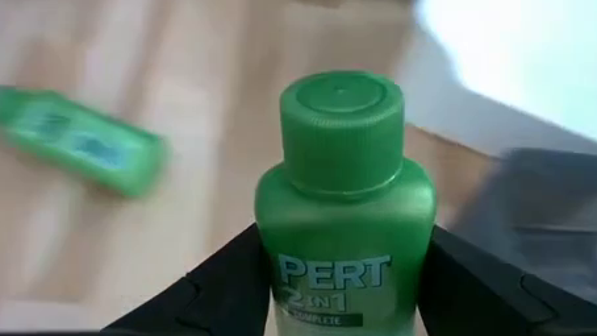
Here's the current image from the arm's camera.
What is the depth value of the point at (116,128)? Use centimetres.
23.7 centimetres.
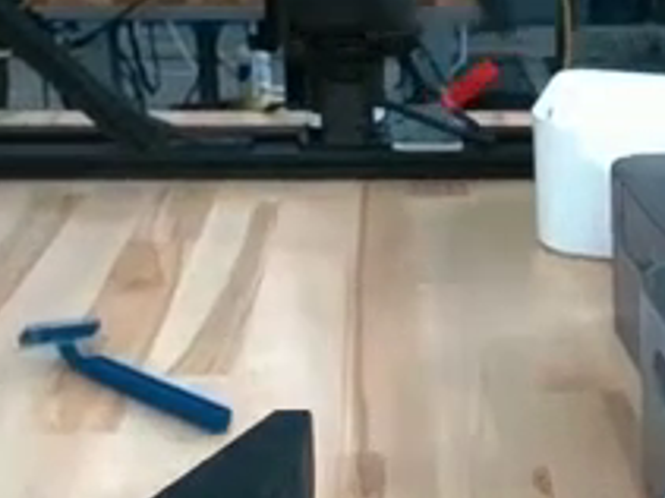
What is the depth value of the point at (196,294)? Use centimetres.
56.0 centimetres.
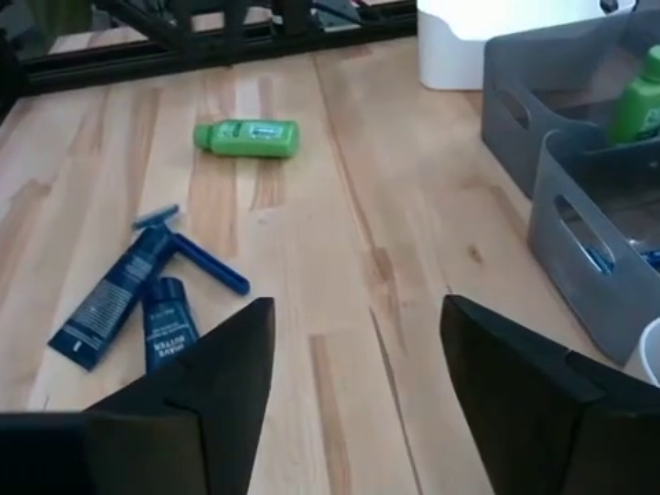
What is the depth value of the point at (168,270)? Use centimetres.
33.8 centimetres.
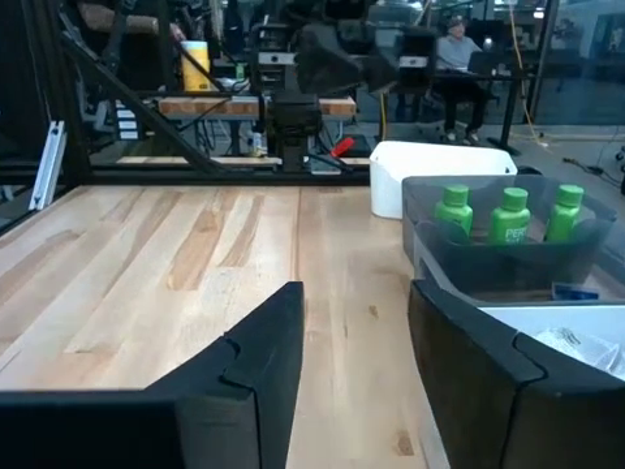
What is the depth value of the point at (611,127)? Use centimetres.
431.3 centimetres.
